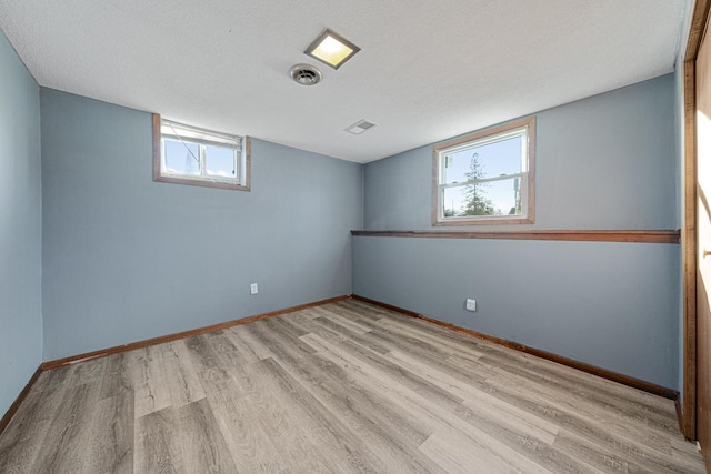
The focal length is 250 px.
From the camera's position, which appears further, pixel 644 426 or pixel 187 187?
pixel 187 187

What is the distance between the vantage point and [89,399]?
1657 millimetres

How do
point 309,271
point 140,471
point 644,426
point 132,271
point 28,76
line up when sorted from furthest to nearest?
point 309,271, point 132,271, point 28,76, point 644,426, point 140,471

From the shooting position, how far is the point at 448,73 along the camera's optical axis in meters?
1.82

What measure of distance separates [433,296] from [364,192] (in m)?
2.04

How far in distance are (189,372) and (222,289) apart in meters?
1.04

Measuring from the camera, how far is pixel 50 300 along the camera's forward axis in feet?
6.59

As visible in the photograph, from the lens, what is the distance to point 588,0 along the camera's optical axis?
123cm

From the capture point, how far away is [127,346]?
2309 millimetres

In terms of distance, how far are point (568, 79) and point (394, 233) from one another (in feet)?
7.25

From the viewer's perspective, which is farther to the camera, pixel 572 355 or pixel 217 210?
pixel 217 210

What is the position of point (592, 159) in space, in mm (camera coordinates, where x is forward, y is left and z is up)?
(2070, -1937, 635)

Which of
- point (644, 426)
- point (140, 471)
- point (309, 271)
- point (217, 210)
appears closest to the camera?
point (140, 471)

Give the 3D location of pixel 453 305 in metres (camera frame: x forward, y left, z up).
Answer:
(2.81, -1.09, -0.76)

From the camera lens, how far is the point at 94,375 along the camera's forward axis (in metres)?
1.92

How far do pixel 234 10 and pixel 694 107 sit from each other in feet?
7.94

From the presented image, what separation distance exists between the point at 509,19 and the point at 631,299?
6.59 ft

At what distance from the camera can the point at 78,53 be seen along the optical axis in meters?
1.61

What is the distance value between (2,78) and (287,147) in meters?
2.25

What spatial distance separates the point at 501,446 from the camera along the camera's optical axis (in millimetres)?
1280

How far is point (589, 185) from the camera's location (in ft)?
6.84

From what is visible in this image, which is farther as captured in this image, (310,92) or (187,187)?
(187,187)

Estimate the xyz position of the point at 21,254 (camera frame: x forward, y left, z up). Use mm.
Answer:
(1678, 2209, -118)
